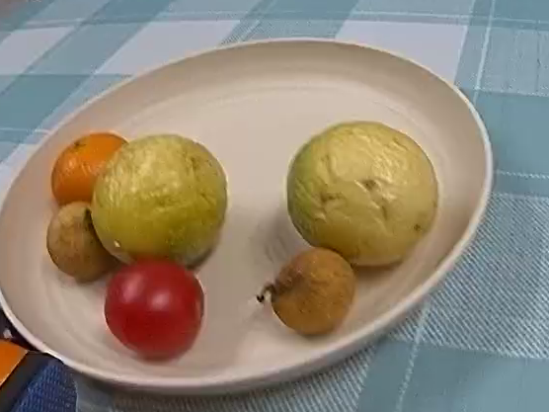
Prompt: How wide do my fingers need to spread to hold the brownish-yellow fruit at pixel column 314, row 289 (mm)? Number only.
Response: 25

Prompt: Estimate the green-yellow fruit at pixel column 363, row 187's real width, not how big it looks in the image. In mm, please. Number only.
Response: 50

Prompt: What is the distance between the plate at pixel column 254, row 103 and the brownish-yellow fruit at pixel column 314, row 289, measured point to point (mm)? Number only.
Response: 149

Prompt: Which has the lower depth value, the plate at pixel column 254, row 103 or the brownish-yellow fruit at pixel column 314, row 289?
Response: brownish-yellow fruit

